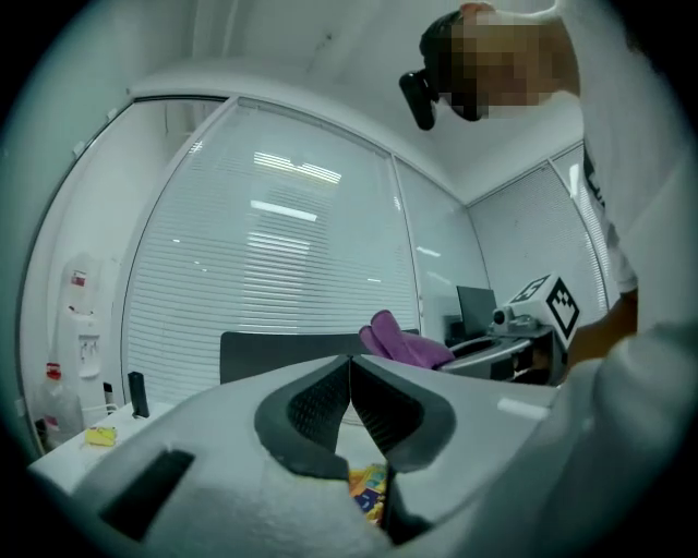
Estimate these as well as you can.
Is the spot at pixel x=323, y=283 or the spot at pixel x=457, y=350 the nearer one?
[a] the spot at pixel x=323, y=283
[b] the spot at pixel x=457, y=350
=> b
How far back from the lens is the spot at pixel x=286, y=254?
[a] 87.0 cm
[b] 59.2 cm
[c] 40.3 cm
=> b
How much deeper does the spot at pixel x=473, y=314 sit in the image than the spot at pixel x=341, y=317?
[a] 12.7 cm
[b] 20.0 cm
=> b
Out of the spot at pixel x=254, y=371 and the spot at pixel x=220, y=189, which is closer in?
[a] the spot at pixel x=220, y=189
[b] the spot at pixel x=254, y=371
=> b
